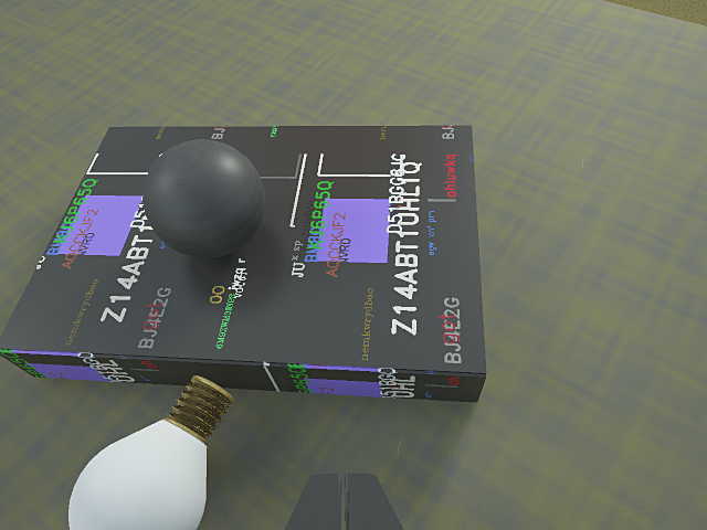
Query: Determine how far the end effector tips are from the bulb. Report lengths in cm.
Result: About 5.4 centimetres straight-line.
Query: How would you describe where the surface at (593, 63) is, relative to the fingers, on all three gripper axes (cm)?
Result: 14.2 centimetres to the right, 11.4 centimetres up and 18.8 centimetres forward to reach the surface at (593, 63).
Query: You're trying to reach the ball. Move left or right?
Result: Left, I think.
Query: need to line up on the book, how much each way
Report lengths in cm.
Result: Jog 1.7 centimetres to the left and 3.1 centimetres up.
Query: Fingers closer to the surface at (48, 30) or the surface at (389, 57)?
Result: The surface at (389, 57) is closer.
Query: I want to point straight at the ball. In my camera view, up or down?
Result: Move up in the image.
